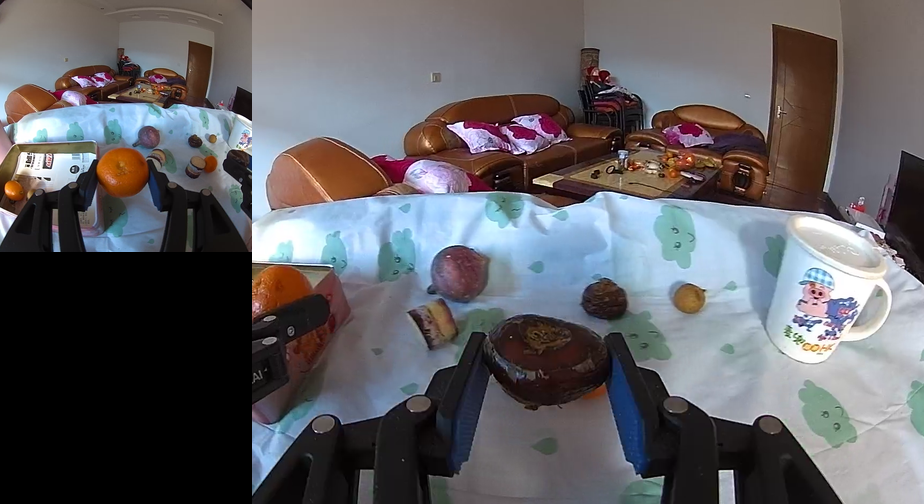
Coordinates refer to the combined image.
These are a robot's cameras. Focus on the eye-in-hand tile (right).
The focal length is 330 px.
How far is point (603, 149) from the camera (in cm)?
320.6
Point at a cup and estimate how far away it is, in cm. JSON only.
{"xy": [824, 289], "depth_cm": 16.7}
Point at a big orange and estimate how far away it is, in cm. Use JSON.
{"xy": [278, 289], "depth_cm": 13.4}
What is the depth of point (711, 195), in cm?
198.3
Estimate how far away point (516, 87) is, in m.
3.263
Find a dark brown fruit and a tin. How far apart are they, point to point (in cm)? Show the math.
Dark brown fruit: at (546, 359), depth ~ 9.6 cm
Tin: at (326, 271), depth ~ 25.6 cm
Offset in the image plane ~ 20.2 cm
Depth offset = 25.6 - 9.6 = 16.0 cm
Straight-line distance = sqrt(offset in the image plane**2 + depth offset**2) = sqrt(20.2**2 + 16.0**2) = 25.8 cm
